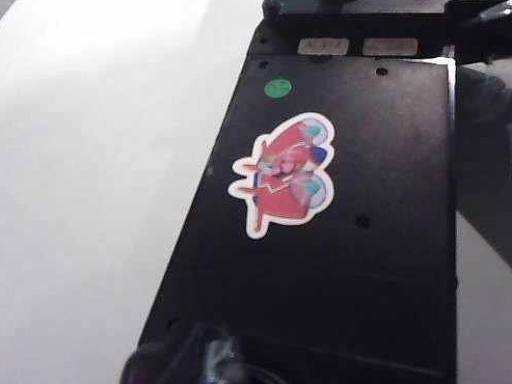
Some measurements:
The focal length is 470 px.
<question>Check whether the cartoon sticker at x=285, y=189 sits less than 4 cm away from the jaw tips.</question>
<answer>No</answer>
